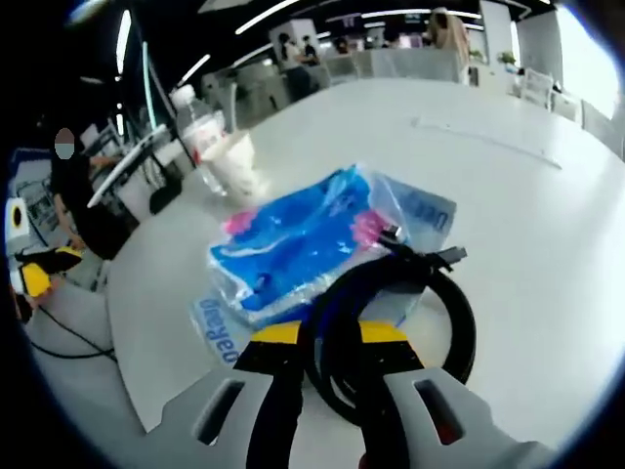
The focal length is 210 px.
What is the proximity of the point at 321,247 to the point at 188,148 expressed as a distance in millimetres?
227

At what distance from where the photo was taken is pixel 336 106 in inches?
18.33

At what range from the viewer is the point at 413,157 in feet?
0.763

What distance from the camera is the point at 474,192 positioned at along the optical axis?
0.171 m

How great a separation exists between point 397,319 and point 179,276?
23.0 centimetres

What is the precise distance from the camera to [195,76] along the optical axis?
9.780 ft

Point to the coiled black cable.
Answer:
(400, 314)

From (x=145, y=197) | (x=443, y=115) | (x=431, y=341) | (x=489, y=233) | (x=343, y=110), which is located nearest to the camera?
(x=431, y=341)

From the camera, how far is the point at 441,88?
1.565 feet

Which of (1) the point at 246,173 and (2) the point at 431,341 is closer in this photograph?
(2) the point at 431,341

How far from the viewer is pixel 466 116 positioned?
29.7 centimetres

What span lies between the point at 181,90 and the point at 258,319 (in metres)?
0.278

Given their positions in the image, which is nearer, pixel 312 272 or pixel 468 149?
pixel 312 272

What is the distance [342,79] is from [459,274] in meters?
2.779

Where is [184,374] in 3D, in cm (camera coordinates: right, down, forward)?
(-11.9, 12.6, 11.5)

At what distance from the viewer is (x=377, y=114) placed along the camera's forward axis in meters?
0.363

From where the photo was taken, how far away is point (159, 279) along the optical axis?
7.91 inches

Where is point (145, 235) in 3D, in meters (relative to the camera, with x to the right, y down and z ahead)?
(-0.341, 0.013, 0.293)
